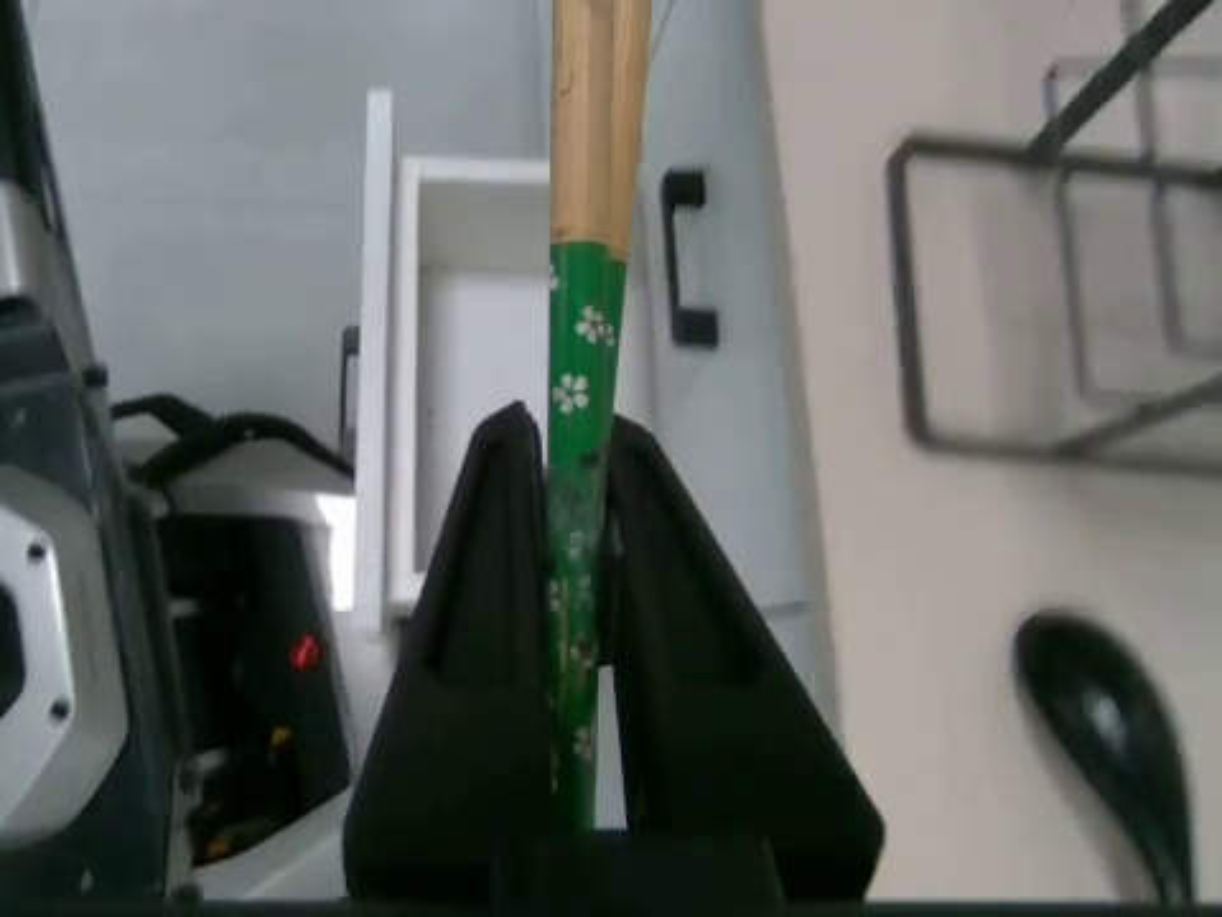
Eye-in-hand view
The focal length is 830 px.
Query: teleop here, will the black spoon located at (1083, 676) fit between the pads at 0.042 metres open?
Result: yes
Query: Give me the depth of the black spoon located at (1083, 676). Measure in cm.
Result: 24.9 centimetres
